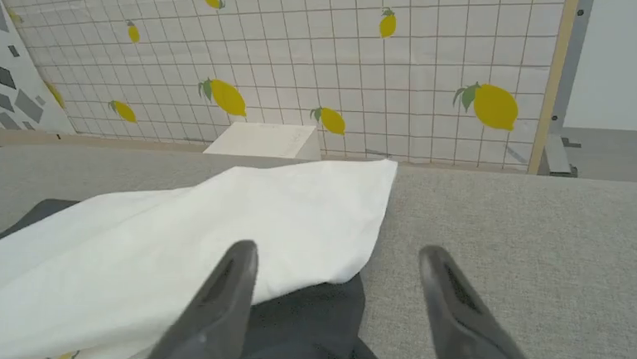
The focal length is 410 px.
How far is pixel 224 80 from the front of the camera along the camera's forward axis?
3.203ft

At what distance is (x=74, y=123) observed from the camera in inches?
48.54

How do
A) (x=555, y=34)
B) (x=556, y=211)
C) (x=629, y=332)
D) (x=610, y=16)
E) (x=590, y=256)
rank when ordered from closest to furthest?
1. (x=629, y=332)
2. (x=590, y=256)
3. (x=556, y=211)
4. (x=555, y=34)
5. (x=610, y=16)

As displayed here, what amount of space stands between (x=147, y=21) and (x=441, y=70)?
2.162 ft

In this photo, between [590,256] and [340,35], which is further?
[340,35]

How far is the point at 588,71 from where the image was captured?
0.889 m

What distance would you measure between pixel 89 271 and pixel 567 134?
1.059 m

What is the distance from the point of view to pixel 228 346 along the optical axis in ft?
0.289

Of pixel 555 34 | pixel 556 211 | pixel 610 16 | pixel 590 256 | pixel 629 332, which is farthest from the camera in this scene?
pixel 610 16

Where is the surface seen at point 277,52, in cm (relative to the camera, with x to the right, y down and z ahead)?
(-8.5, -26.7, 89.4)

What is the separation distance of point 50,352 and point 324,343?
0.150 meters

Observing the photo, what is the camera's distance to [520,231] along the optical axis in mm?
286

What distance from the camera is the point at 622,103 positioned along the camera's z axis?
0.900 m

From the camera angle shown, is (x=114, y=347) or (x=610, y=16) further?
(x=610, y=16)

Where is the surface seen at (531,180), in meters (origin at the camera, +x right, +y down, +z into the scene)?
(0.182, 0.001, 0.346)

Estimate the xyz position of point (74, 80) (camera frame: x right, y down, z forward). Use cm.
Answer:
(-66.0, -26.7, 113.0)

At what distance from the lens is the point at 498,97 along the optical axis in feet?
2.602

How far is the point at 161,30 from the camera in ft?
3.130

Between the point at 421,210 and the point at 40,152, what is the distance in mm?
476

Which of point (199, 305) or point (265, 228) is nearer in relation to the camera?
point (199, 305)

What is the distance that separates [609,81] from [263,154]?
765 mm

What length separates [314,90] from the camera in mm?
917

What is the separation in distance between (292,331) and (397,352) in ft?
0.189
